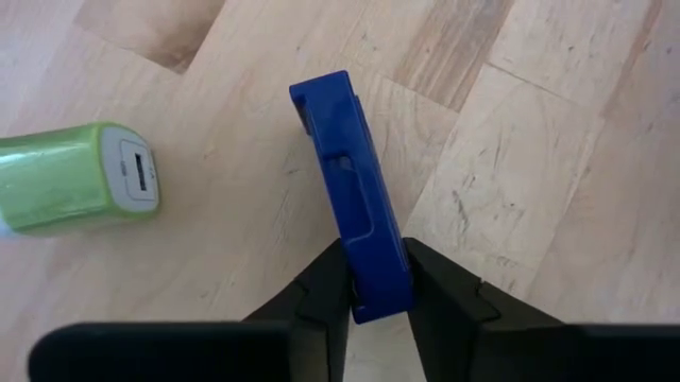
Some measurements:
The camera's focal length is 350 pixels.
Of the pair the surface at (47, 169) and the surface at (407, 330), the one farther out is the surface at (407, 330).
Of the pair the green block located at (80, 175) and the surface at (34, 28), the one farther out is the surface at (34, 28).
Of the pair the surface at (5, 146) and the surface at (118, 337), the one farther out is the surface at (5, 146).
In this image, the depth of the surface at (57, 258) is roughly 11.8cm.
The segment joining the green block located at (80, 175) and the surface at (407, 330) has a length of 10.8cm.
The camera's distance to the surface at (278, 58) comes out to 12.0cm.
